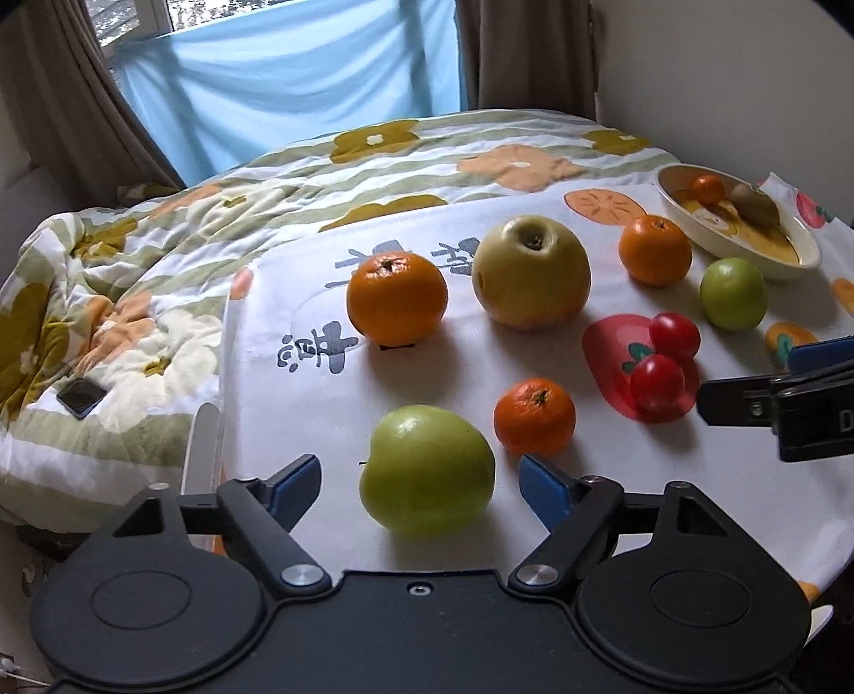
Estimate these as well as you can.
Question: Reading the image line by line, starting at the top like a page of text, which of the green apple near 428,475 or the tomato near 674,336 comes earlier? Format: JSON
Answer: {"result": "the tomato"}

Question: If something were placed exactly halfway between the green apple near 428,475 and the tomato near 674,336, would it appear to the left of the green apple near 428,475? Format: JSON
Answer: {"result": "no"}

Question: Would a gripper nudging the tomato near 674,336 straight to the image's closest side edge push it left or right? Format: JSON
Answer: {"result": "right"}

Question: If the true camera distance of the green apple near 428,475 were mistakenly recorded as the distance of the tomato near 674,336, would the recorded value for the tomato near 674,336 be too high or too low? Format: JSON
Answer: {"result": "too low"}

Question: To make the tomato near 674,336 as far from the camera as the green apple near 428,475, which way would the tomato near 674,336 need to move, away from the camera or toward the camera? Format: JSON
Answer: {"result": "toward the camera"}

